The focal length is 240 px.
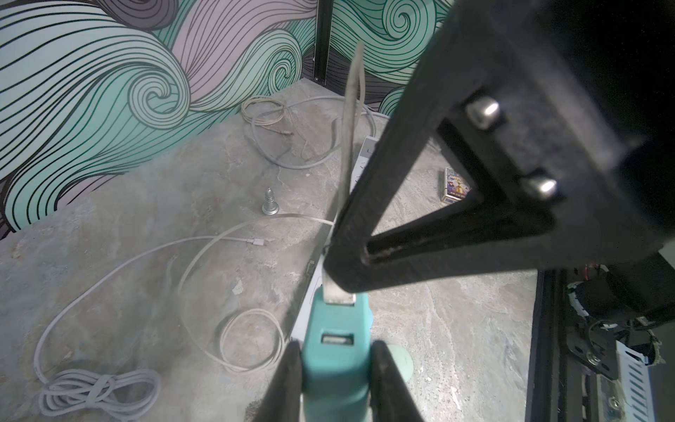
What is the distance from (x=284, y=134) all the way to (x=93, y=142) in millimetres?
334

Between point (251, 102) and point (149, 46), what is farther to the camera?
point (251, 102)

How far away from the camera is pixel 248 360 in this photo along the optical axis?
0.293 metres

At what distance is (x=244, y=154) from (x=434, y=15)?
1.712 feet

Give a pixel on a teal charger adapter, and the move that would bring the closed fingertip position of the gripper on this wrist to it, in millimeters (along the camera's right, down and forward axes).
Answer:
(337, 328), offset (2, -11, -7)

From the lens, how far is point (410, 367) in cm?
29.1

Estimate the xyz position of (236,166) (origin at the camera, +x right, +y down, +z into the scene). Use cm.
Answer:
(-19.4, -9.0, 47.6)

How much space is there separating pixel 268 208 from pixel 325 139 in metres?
0.241

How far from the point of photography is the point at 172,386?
10.64 inches

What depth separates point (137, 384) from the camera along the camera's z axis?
268 mm

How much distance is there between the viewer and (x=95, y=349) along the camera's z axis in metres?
0.280

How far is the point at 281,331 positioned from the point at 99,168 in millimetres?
416

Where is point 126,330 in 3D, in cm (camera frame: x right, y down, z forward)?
(-25.8, 13.5, 29.4)

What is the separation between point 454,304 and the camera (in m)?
0.373

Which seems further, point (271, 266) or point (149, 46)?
point (149, 46)

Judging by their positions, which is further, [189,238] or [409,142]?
[189,238]

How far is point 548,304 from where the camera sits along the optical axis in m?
0.393

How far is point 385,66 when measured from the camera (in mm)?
656
